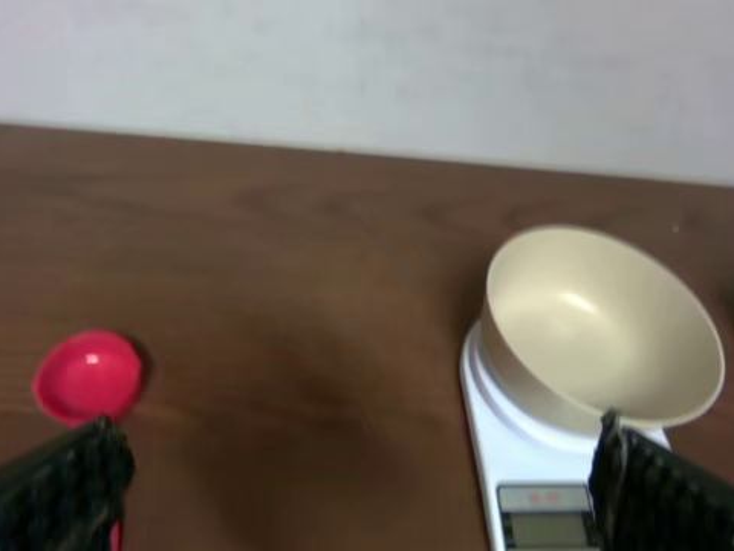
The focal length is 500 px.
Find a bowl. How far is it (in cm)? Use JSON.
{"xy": [600, 339], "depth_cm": 40.8}
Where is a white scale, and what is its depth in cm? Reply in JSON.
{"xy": [532, 456], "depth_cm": 35.1}
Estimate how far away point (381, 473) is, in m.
0.351
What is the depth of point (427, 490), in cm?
34.7
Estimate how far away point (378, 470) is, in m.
0.352
